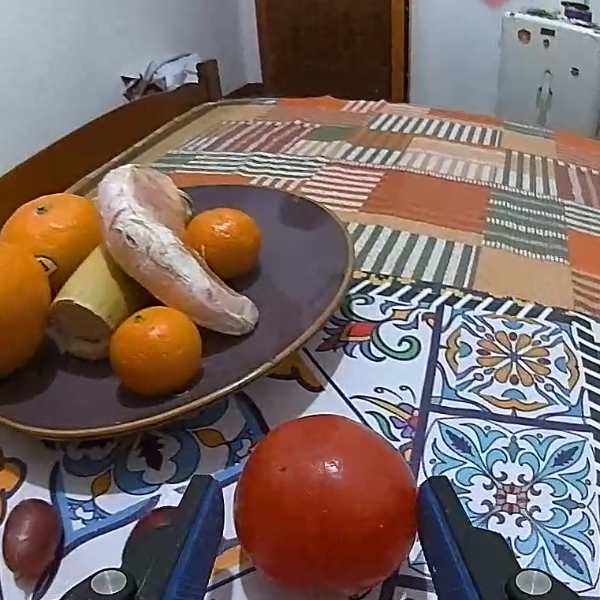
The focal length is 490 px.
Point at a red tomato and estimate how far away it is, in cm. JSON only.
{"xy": [323, 497], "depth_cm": 9.8}
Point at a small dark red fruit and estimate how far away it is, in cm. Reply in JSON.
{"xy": [35, 533], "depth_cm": 13.0}
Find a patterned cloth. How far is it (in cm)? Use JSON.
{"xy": [450, 199], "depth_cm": 69.9}
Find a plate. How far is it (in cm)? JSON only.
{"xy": [56, 398], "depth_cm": 17.6}
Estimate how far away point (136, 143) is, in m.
0.986
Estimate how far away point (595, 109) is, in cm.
121.4
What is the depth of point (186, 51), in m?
1.911
